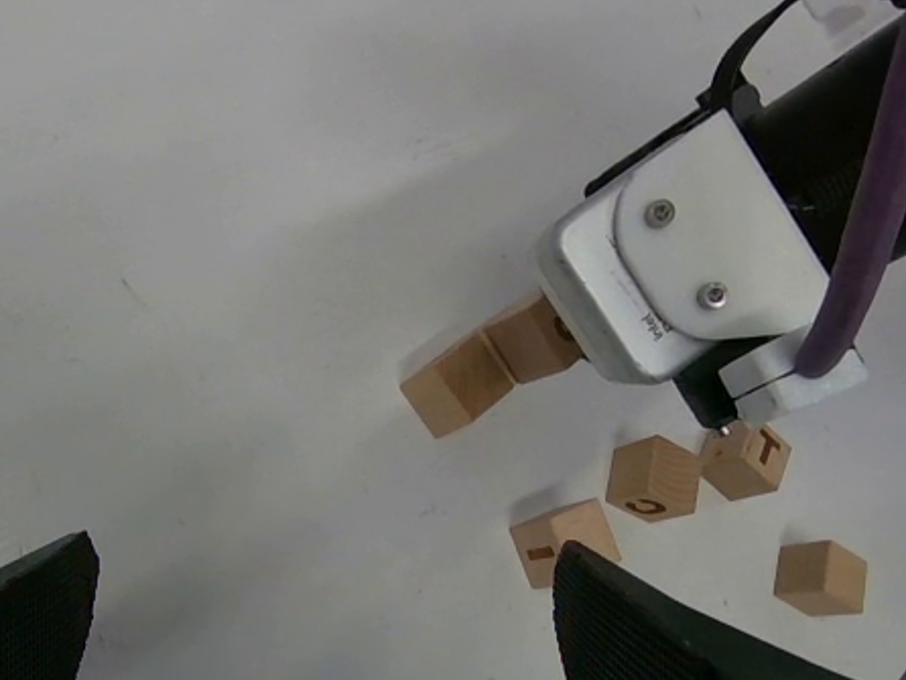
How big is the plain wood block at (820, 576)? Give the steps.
Physical size: about 4.0 cm
Edge pixels: (820, 542), (820, 616)
Size in the image = 616 - 542 = 74 px
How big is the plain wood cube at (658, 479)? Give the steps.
Physical size: about 4.1 cm
Edge pixels: (610, 471), (698, 486)
Size in the image = sqrt((698 - 610)^2 + (486 - 471)^2) = 89 px
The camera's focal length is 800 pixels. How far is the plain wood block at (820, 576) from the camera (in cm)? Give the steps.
Depth = focal length * physical size / size in the image = 800 * 4.0 / 74 = 43.2 cm
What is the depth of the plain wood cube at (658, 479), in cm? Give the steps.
Depth = focal length * physical size / size in the image = 800 * 4.1 / 89 = 36.9 cm
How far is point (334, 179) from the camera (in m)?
0.366
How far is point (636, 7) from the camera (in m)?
0.489
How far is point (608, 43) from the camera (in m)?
0.470
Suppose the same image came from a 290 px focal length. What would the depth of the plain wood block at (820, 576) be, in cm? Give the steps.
Depth = focal length * physical size / size in the image = 290 * 4.0 / 74 = 15.7 cm
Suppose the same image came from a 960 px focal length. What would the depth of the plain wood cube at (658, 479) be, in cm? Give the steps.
Depth = focal length * physical size / size in the image = 960 * 4.1 / 89 = 44.2 cm
